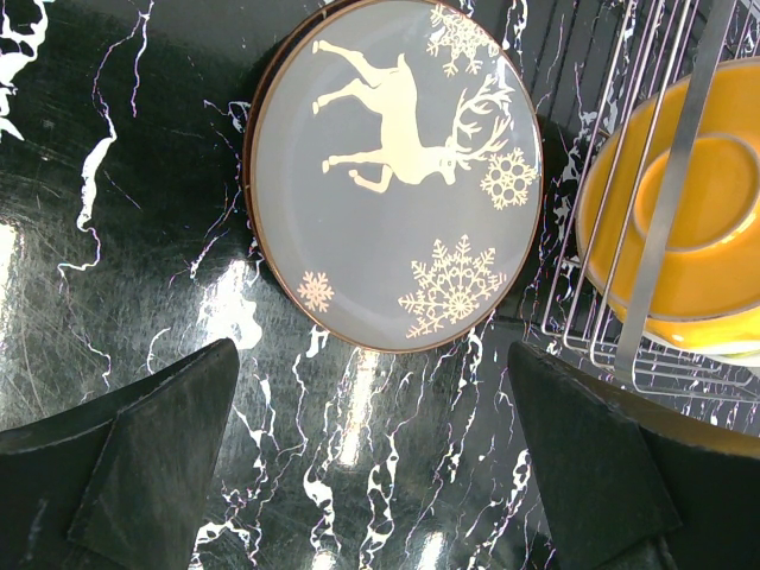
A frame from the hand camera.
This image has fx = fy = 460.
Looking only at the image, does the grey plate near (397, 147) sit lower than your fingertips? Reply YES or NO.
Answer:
NO.
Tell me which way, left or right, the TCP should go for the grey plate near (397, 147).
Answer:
Right.
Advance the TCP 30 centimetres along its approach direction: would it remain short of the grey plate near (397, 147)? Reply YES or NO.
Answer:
NO.
